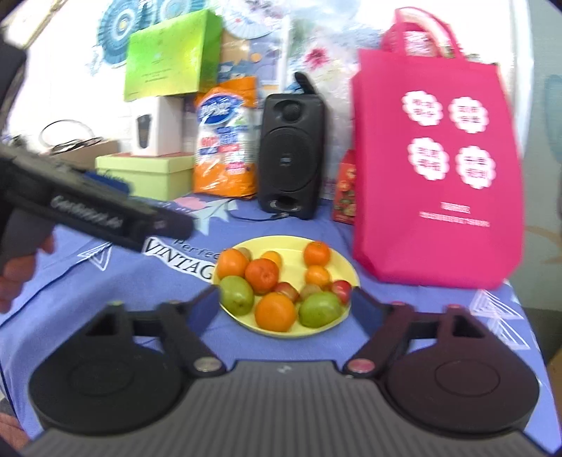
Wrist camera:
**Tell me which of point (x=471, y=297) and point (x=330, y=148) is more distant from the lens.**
point (x=330, y=148)

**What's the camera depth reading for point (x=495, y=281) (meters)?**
around 0.304 m

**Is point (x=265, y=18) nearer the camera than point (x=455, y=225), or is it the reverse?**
point (x=455, y=225)

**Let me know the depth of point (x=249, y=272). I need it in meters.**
around 0.298 m

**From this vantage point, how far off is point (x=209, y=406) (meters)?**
around 0.042 m

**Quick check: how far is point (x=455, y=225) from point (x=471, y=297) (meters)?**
around 0.111 m

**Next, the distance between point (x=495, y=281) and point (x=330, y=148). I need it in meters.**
around 0.429 m

